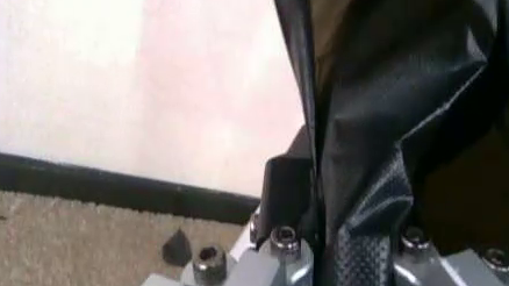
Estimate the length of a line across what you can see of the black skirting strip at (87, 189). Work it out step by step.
True size ~ 4.1 cm
Opposite edges: (86, 201), (91, 169)
Size in the image = sqrt((91 - 86)**2 + (201 - 169)**2) = 32 px
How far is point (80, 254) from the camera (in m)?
0.486
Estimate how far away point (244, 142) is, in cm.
52.7
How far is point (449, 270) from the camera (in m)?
0.078
